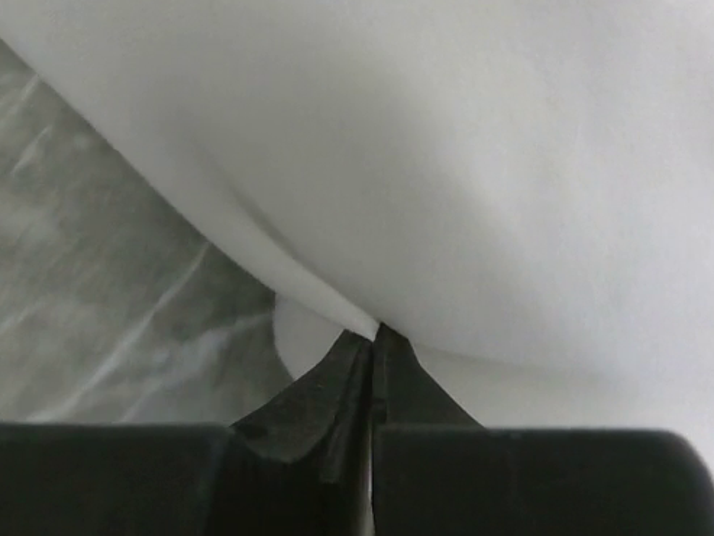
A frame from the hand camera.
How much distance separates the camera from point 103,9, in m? About 0.140 m
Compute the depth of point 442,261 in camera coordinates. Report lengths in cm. About 14.6 cm
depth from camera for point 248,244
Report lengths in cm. About 16.1 cm
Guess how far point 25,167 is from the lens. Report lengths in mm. About 166 mm
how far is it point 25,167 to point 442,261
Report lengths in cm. About 12.0 cm
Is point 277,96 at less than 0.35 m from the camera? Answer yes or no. Yes
